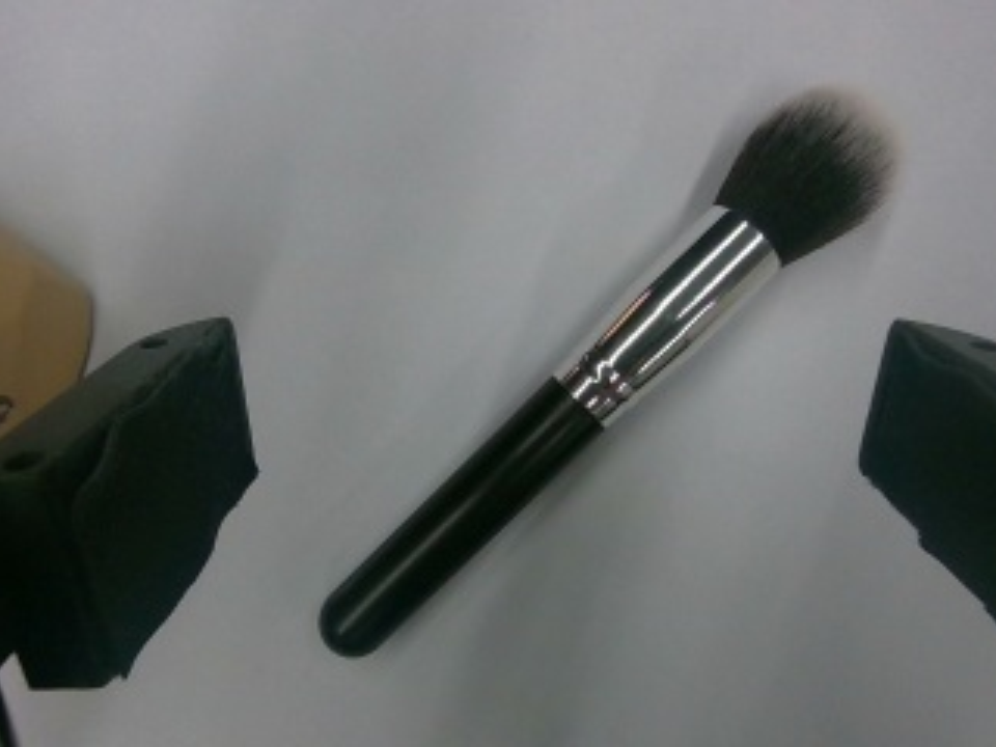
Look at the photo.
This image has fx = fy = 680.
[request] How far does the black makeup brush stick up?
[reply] 0.026 meters.
